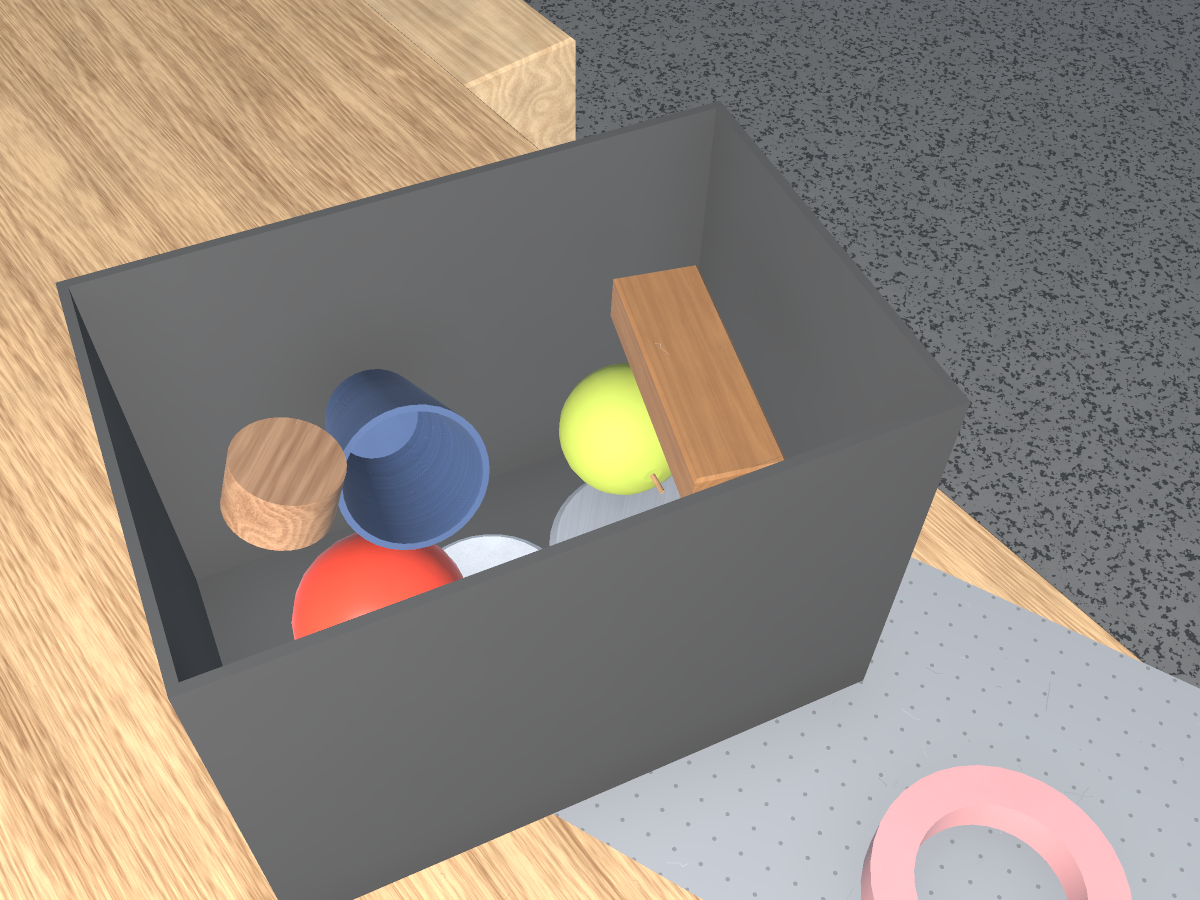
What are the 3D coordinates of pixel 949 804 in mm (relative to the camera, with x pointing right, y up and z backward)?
(161, -163, -577)

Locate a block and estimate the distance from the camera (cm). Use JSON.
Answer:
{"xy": [691, 379], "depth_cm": 54.1}

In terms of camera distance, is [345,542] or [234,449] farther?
[345,542]

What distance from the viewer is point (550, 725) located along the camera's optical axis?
0.522 metres

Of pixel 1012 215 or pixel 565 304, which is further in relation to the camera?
pixel 1012 215

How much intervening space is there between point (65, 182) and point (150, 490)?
1.342ft

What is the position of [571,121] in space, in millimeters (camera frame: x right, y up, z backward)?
(-36, 414, -1582)

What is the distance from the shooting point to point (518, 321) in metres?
0.628

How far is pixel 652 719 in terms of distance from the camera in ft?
1.848

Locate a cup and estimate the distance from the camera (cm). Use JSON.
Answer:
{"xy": [404, 461], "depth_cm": 61.0}

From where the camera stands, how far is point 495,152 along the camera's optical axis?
900 mm

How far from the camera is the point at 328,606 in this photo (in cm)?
54.0

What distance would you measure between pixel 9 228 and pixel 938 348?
4.063 feet

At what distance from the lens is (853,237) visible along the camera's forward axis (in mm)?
1866

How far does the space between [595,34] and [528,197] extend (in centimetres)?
171.8

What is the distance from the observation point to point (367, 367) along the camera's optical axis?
60.6 centimetres

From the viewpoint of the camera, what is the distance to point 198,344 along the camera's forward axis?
550mm

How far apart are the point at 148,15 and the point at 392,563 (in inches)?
25.85

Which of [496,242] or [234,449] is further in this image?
[496,242]
